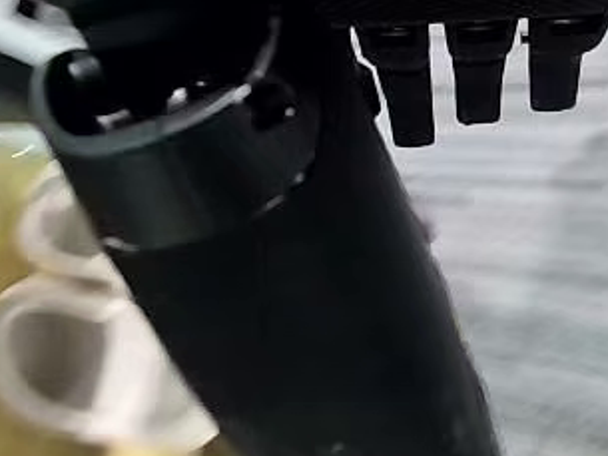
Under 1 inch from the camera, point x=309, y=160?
No.
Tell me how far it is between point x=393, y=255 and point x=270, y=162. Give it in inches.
Approximately 0.8 inches.
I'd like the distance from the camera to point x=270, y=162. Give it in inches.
Approximately 2.6 inches.
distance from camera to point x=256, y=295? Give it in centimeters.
Approximately 7.4 centimeters.
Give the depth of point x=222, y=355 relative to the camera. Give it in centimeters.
Approximately 8.0 centimeters.
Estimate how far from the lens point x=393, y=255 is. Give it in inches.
Approximately 3.0 inches.
